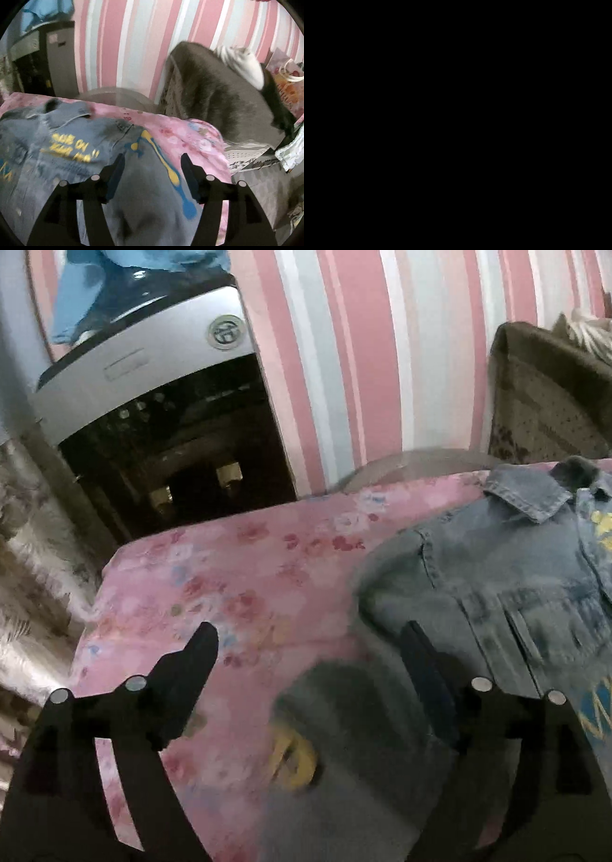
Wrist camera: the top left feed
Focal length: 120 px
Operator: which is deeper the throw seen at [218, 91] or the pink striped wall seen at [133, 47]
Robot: The farther one is the pink striped wall.
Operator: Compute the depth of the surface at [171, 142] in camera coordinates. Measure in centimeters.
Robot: Roughly 26.3 centimeters.
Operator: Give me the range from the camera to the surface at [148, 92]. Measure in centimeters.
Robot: I'd estimate 80.2 centimeters.
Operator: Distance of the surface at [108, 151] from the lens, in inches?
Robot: Approximately 7.6 inches.
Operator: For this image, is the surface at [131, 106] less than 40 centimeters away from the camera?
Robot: no
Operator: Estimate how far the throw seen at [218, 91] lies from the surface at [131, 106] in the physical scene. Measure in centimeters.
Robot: 55.2 centimeters or so.
